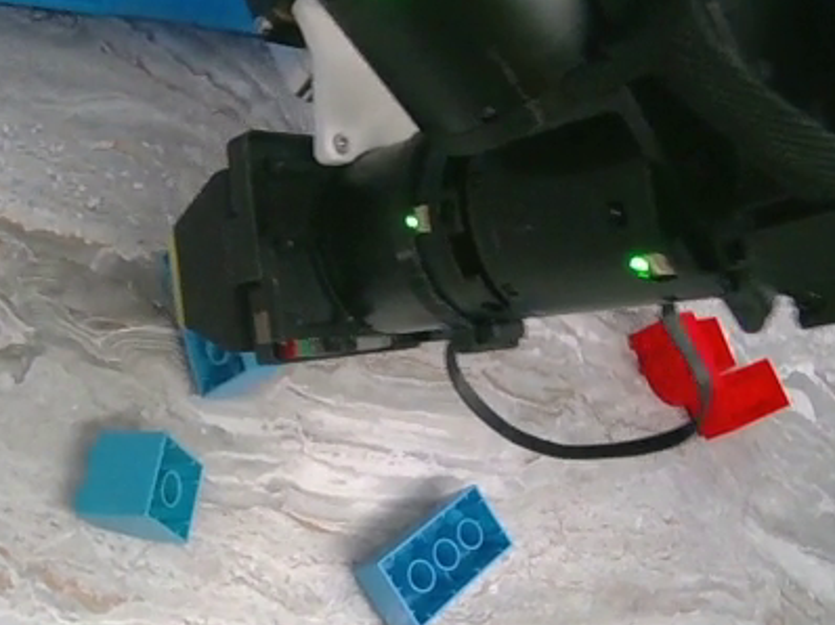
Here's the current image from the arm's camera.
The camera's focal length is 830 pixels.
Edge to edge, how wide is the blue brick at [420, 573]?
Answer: about 0.031 m
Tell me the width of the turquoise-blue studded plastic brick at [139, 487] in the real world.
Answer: about 0.042 m
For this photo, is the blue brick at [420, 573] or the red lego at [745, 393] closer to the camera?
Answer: the blue brick
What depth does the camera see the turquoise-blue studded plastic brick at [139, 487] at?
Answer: about 0.282 m
